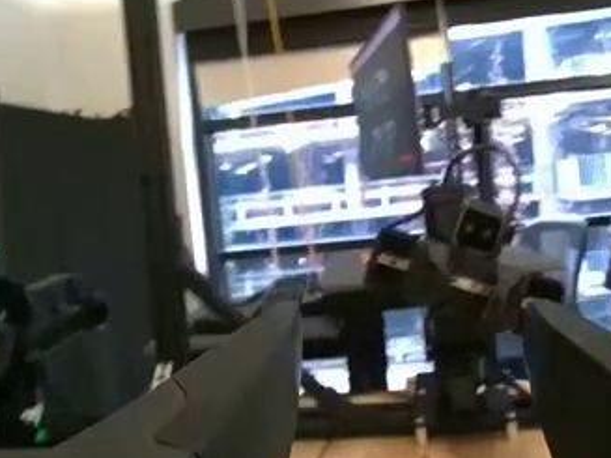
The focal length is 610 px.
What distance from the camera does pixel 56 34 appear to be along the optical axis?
11.779 ft

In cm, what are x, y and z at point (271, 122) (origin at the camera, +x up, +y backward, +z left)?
(66.1, -378.0, 19.7)

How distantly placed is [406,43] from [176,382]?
115.0cm

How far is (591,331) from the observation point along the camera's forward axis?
3.39 inches

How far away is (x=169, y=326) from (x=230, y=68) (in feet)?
10.672

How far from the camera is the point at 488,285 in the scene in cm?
56.9

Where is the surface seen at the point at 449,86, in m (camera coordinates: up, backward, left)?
(0.852, -3.559, -0.868)

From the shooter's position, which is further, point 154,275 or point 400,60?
point 400,60

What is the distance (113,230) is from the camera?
346.4cm

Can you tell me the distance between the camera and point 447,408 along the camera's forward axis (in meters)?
0.738

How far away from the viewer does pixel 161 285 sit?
0.780m

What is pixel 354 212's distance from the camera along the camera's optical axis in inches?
144.93

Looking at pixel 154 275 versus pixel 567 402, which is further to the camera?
pixel 154 275

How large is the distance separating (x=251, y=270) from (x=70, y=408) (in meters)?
2.953

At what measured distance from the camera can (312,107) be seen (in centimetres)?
372.3

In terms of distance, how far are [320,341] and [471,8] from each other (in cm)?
297.7

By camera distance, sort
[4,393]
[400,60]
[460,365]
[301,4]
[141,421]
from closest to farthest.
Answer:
[141,421] → [460,365] → [4,393] → [400,60] → [301,4]

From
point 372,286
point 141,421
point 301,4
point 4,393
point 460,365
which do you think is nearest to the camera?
point 141,421

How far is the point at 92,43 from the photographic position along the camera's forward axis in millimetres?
3554

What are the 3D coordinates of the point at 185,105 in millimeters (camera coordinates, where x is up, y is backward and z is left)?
(774, -3864, 736)

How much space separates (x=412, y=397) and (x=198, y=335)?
483 millimetres

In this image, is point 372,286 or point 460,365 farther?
point 460,365

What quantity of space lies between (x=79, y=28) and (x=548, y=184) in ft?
9.387
